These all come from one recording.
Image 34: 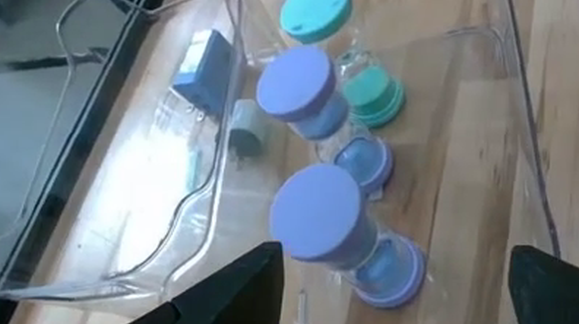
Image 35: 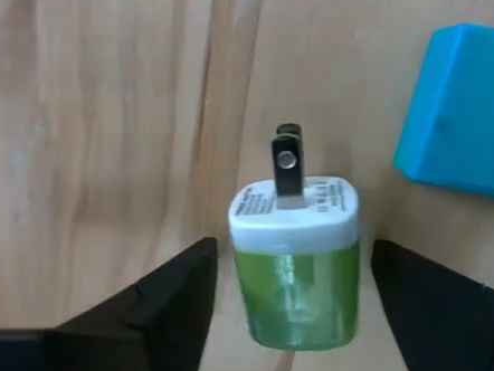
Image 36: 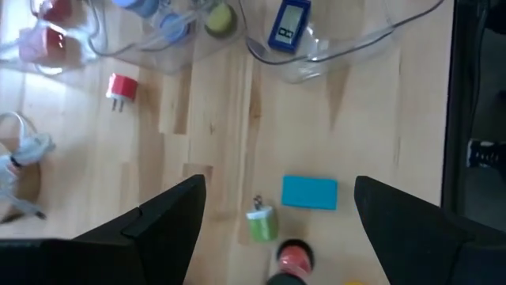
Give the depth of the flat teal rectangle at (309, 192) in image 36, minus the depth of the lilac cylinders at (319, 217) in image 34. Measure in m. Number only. 0.10
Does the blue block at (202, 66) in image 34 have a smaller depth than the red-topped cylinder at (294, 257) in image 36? no
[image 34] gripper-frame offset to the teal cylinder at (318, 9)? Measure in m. left 0.03, up 0.06 and forward 0.19
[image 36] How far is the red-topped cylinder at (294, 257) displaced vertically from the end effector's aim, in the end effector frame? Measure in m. down 0.17
